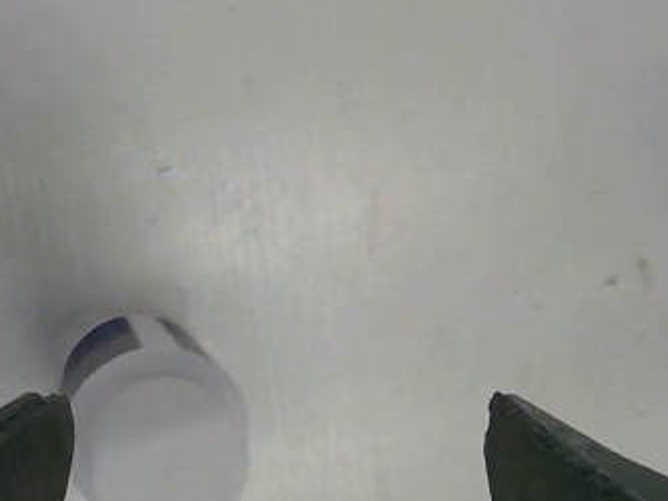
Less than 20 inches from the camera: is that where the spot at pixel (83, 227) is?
Yes
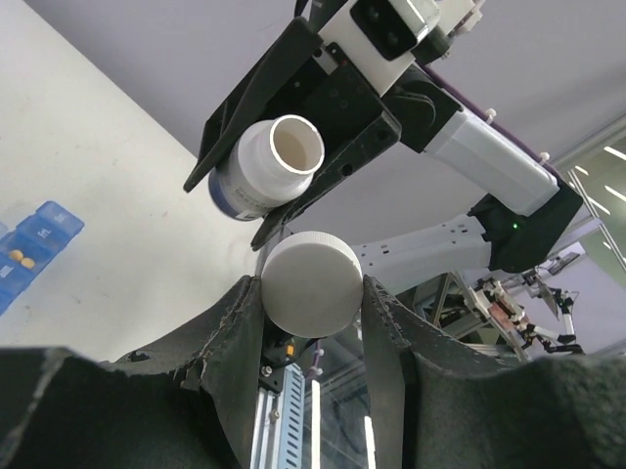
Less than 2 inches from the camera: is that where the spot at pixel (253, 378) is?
No
